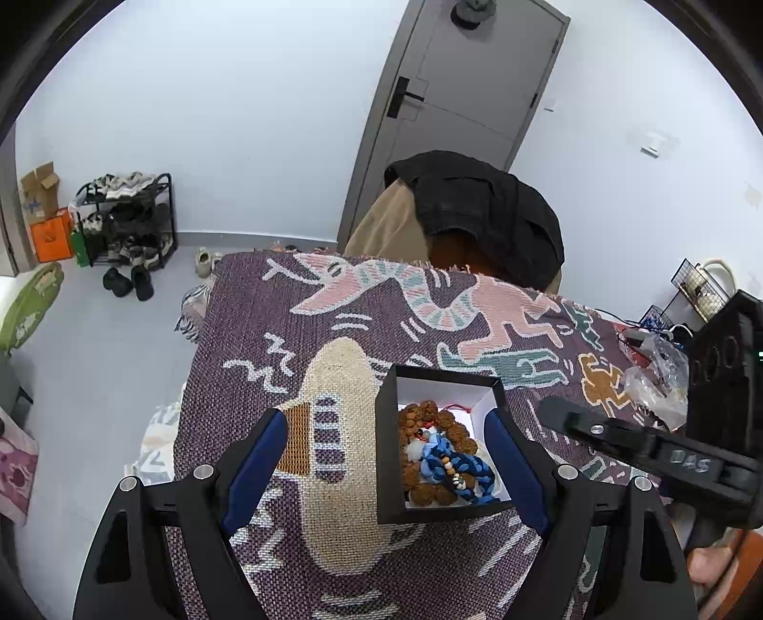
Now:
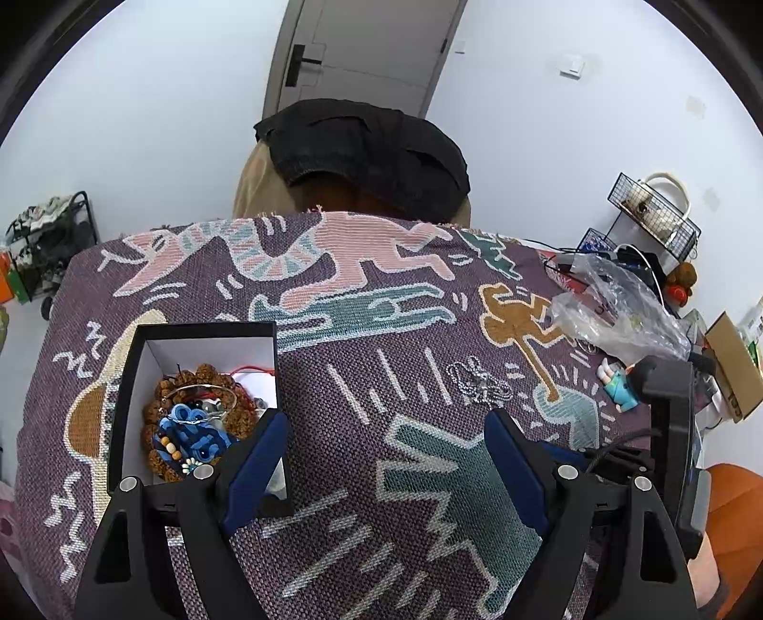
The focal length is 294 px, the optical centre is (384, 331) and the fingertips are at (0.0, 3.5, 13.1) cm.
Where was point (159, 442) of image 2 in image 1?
[439, 463]
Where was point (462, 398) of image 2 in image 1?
[574, 440]
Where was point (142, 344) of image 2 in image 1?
[393, 380]
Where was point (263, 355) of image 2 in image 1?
[473, 398]
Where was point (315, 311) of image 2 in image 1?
[484, 364]
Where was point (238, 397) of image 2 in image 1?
[462, 429]
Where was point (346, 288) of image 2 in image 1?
[500, 347]
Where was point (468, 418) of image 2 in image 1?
[577, 454]
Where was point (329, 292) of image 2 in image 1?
[489, 349]
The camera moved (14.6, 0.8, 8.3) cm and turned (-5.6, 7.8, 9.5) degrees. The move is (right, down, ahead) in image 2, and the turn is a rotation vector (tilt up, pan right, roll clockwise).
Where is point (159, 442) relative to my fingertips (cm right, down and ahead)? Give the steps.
Match in image 1: (439, 463)
Lens distortion: too large to triangulate
Estimated depth ~ 11.9 cm
Right of the camera ~ -12.5 cm
Down from the camera ~ 6.2 cm
From the fingertips = (right, down, depth) - fingertips = (-12.5, 6.2, 11.9) - (0.0, 3.5, 13.1) = (-12.5, 2.7, -1.2) cm
Between the fingers? no
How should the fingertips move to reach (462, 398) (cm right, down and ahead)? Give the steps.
Match in image 1: (574, 440)
Lens distortion: too large to triangulate
Estimated depth ~ 25.7 cm
Right of the camera ~ 7.1 cm
Down from the camera ~ 6.1 cm
From the fingertips = (right, down, depth) - fingertips = (7.1, 6.1, 25.7) - (0.0, 3.5, 13.1) = (7.1, 2.6, 12.6) cm
Between the fingers? no
